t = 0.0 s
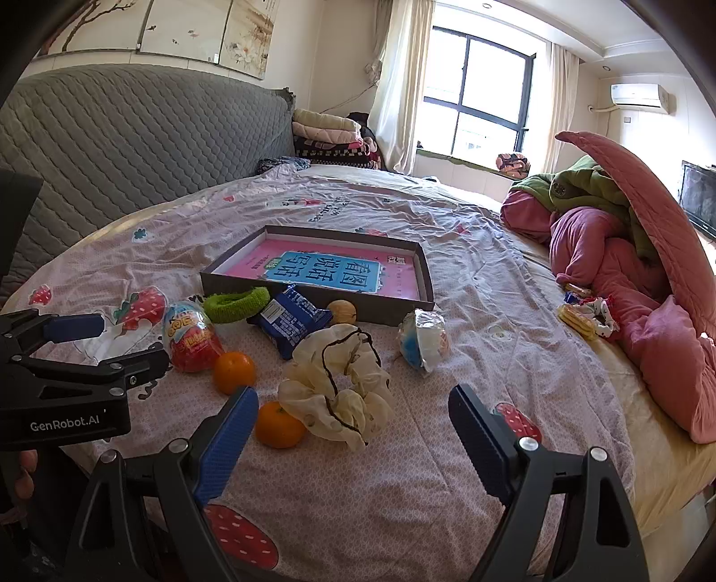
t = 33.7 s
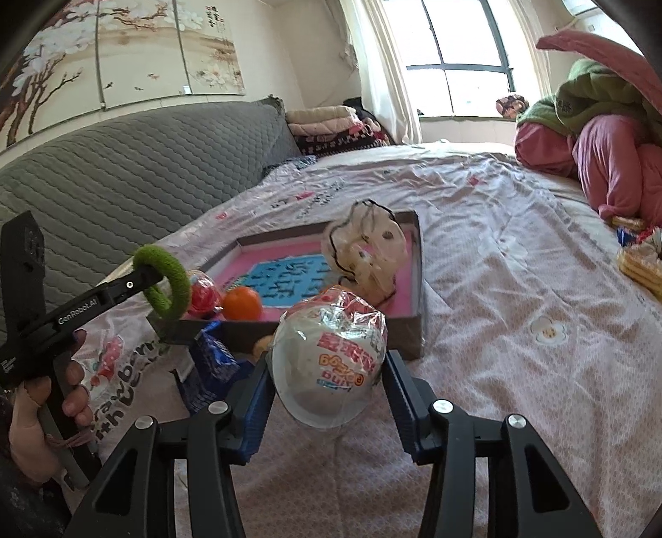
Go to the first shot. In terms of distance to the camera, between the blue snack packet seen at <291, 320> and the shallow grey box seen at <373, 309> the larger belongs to the shallow grey box.
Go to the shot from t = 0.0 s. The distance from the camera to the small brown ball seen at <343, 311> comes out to 29.3 cm.
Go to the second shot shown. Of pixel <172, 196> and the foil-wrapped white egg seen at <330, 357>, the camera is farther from pixel <172, 196>.
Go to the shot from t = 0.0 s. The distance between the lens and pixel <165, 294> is 30.3 cm.
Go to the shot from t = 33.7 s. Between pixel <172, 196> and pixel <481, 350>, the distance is 105.9 cm.
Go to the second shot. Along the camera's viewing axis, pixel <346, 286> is 22.4 cm out.
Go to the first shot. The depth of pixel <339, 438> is 15.5 cm.
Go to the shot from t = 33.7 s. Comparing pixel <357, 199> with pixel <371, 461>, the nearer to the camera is pixel <371, 461>.
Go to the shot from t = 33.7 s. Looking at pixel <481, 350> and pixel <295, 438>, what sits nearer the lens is pixel <295, 438>.
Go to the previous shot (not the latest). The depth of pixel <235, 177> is 112.2 cm.
